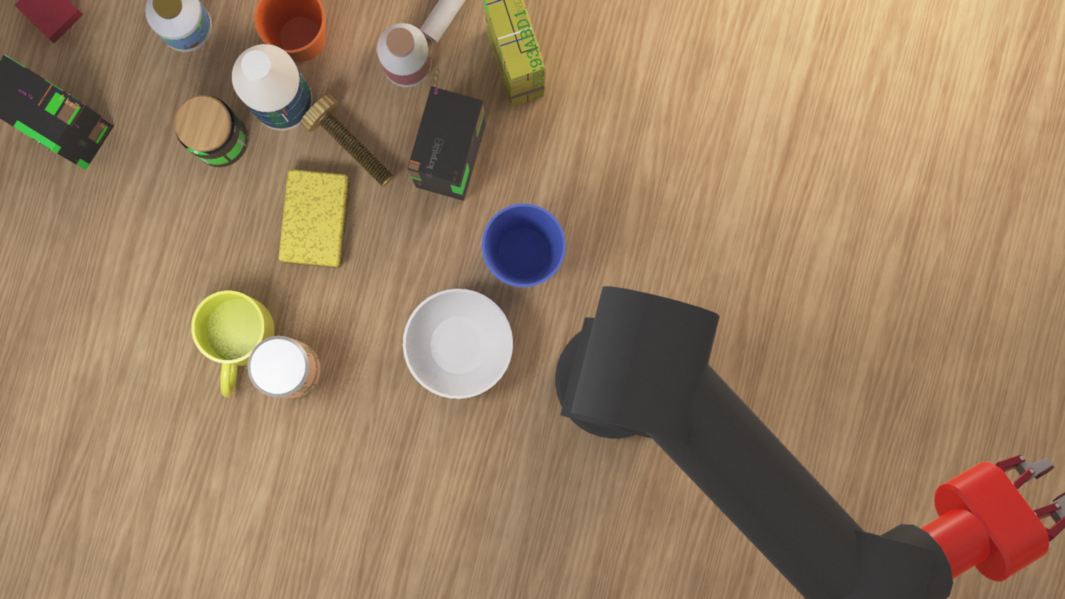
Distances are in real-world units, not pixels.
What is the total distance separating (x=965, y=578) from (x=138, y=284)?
0.99 m

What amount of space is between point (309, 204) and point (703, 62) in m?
0.48

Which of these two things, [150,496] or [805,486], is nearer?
[805,486]

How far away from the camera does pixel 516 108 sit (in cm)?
221.5

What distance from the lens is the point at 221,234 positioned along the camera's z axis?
2204 mm

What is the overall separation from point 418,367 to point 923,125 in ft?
2.10

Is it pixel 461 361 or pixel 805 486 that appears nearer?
pixel 805 486

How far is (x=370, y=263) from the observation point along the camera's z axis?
86.73 inches

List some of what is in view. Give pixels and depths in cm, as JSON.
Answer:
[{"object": "bolt", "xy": [344, 137], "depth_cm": 218.1}, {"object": "box", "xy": [50, 114], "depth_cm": 204.7}]

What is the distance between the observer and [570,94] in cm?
221.6

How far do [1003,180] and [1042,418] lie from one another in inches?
10.79

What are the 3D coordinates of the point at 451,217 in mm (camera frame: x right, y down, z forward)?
(-92, -93, 2207)

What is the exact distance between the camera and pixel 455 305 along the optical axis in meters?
2.18

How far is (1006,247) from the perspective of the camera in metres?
2.21

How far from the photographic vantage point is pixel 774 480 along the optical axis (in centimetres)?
162.2

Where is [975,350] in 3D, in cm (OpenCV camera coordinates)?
(50.2, 5.7, 220.0)

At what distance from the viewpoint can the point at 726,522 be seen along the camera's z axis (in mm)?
2186

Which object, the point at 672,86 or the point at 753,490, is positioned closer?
the point at 753,490
